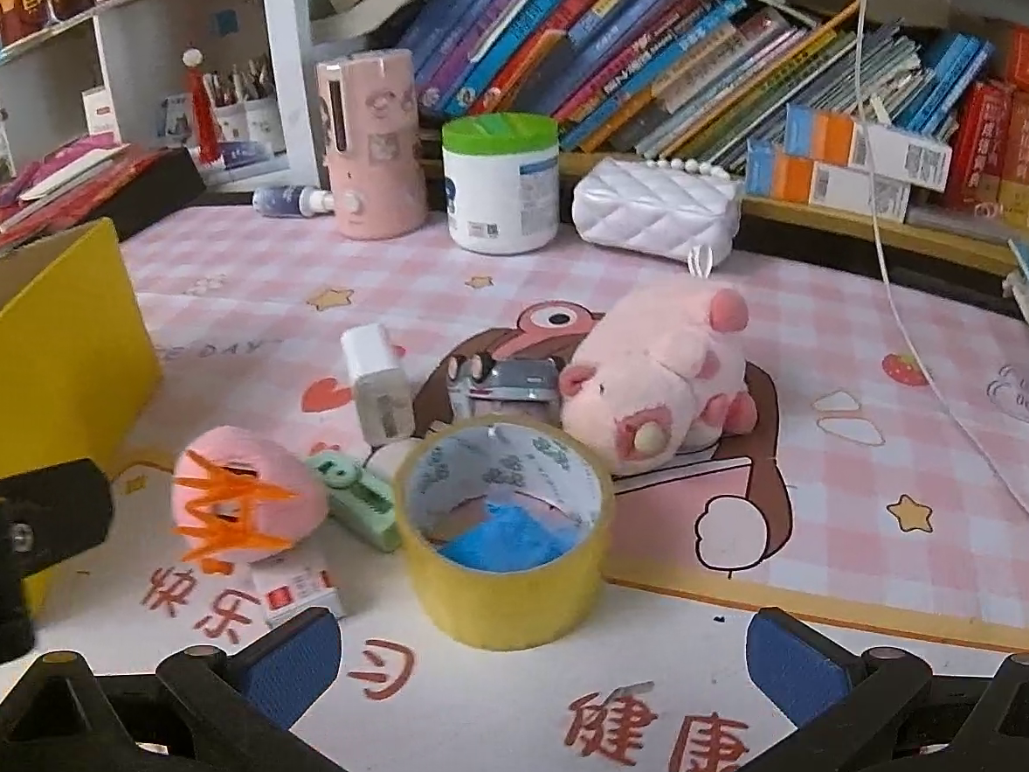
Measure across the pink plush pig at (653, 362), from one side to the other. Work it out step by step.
Real size ≈ 8.5 cm
Opposite edges: (625, 295), (691, 453)
Size in pixels = √((691 − 625)² + (453 − 295)²) = 171 px
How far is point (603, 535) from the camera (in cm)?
23.6
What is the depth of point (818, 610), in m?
0.251
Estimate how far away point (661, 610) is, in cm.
25.6
